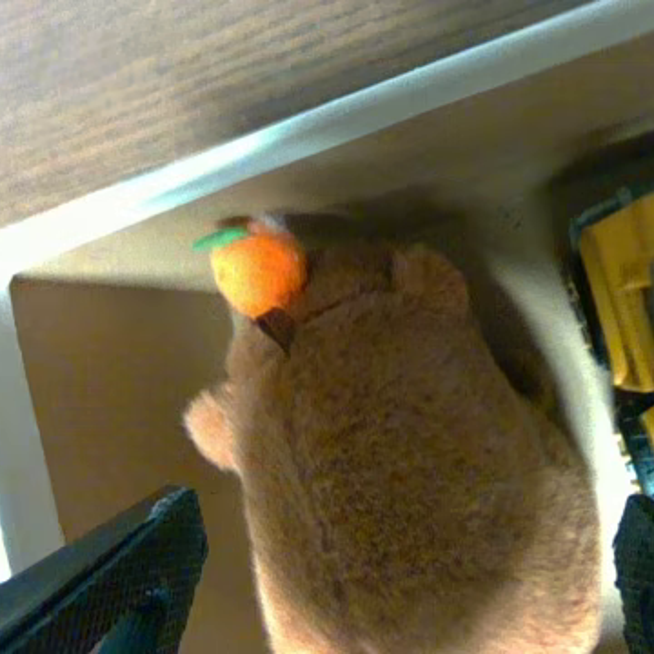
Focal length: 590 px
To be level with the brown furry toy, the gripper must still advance 0.01 m.
